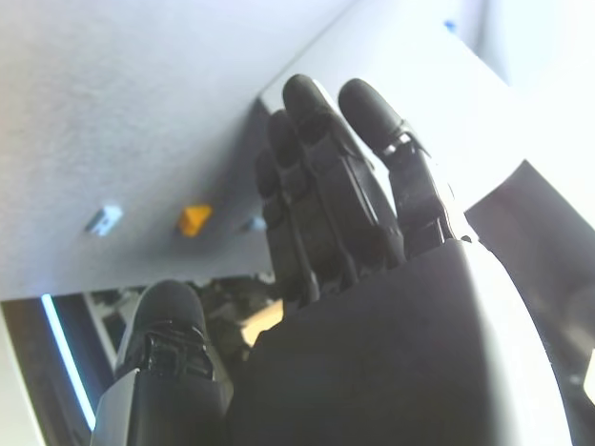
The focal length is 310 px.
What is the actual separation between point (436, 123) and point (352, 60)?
87 millimetres

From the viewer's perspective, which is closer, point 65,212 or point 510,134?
point 510,134

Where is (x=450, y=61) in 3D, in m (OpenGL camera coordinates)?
(0.109, 0.115, -0.222)

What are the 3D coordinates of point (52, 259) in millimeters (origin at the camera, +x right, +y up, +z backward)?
(-251, -38, -331)

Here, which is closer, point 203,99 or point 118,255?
point 203,99

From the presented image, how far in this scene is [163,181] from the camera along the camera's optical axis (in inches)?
12.63

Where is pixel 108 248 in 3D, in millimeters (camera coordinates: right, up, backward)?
(-214, -29, -366)

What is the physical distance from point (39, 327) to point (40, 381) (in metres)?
0.09

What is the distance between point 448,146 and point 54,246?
0.36 m

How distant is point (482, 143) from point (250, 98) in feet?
0.64

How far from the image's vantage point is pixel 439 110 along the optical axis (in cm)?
22.1

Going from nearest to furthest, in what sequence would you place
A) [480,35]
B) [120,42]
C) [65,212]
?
[120,42]
[65,212]
[480,35]

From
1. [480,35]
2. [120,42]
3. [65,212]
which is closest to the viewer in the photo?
[120,42]

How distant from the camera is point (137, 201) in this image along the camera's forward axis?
1.068ft

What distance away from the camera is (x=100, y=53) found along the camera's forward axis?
0.20 meters

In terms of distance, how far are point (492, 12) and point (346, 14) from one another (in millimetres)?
221

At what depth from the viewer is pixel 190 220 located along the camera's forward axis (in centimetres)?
38.2

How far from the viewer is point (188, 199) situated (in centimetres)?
37.1

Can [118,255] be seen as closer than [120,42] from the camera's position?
No

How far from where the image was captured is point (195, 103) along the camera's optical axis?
0.26 m

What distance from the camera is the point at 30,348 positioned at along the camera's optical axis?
1.696 feet

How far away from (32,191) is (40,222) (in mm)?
44

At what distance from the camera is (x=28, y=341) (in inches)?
20.47
